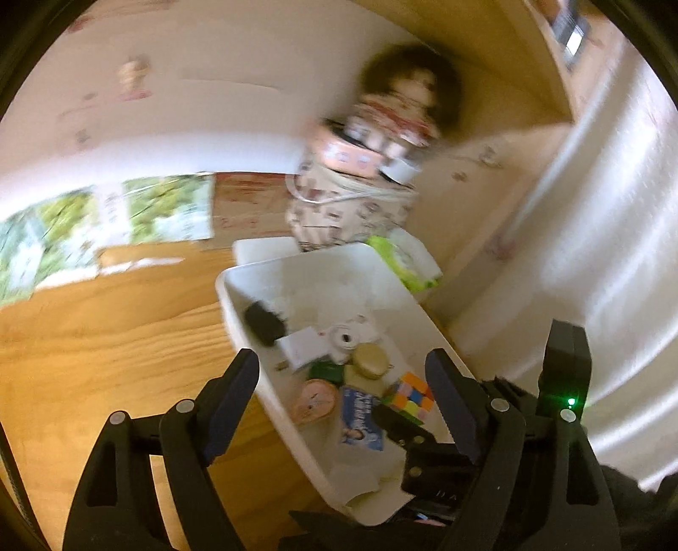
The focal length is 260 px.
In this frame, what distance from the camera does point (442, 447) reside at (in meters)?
0.127

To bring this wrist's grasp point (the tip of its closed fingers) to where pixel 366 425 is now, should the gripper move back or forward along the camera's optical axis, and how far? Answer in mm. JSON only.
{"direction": "forward", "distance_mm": 128}

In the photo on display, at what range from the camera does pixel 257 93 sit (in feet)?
0.968

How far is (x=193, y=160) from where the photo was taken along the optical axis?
0.328 meters

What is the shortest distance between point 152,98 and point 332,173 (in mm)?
296

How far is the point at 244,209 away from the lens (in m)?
0.461

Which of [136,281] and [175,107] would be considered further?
[136,281]

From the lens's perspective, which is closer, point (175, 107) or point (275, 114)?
point (175, 107)

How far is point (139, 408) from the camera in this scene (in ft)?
0.677

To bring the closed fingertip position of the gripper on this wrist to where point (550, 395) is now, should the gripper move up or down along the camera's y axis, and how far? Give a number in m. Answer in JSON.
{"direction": "down", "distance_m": 0.019}

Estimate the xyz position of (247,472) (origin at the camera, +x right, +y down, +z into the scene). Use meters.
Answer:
(-0.101, 0.207, 0.216)

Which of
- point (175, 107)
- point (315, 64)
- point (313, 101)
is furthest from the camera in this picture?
point (313, 101)

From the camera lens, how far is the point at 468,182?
1.236 feet

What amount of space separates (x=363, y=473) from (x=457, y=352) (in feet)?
1.006

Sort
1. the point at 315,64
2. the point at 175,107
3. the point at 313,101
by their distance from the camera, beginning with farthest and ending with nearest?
the point at 313,101, the point at 315,64, the point at 175,107

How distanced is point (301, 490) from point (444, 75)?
1.995ft

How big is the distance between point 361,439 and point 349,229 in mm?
320

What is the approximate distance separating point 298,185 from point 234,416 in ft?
1.362

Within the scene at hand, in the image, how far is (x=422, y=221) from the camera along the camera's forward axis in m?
0.467

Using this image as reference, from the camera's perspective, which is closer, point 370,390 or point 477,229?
point 370,390

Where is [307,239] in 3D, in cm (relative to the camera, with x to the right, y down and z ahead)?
(-5.6, -7.8, 45.6)

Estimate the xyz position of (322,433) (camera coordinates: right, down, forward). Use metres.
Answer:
(-0.021, 0.180, 0.275)

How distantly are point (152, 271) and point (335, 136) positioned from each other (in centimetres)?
34.5

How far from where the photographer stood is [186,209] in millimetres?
390

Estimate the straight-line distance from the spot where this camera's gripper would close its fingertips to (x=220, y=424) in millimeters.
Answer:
72

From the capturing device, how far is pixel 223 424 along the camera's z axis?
7.4cm

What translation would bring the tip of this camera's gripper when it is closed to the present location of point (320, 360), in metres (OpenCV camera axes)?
(-0.025, 0.065, 0.200)
